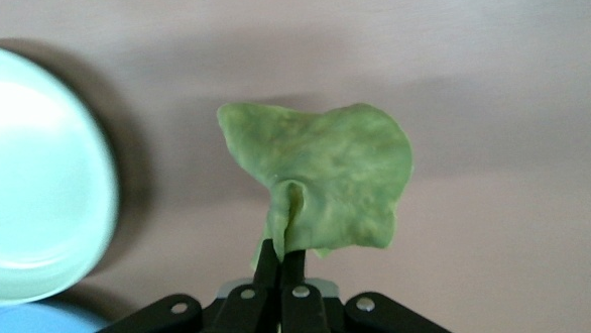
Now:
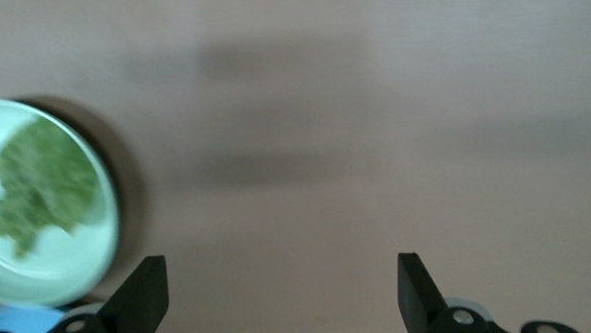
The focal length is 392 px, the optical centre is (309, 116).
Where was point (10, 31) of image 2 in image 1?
out of view
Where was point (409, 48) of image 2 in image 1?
out of view
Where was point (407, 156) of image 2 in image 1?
[480, 96]
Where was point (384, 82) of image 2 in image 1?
[453, 2]
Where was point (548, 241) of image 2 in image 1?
out of view
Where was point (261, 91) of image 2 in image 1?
[297, 20]
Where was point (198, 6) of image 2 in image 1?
out of view
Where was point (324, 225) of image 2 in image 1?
hidden
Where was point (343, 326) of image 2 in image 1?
hidden
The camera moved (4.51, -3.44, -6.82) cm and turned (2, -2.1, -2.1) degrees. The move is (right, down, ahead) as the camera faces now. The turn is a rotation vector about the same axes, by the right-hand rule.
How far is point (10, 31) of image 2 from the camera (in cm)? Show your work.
Match in image 1: out of view, so can't triangulate
Depth ≈ 34.8 cm
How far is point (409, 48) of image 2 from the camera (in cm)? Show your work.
Match in image 1: out of view, so can't triangulate
Depth ≈ 31.8 cm
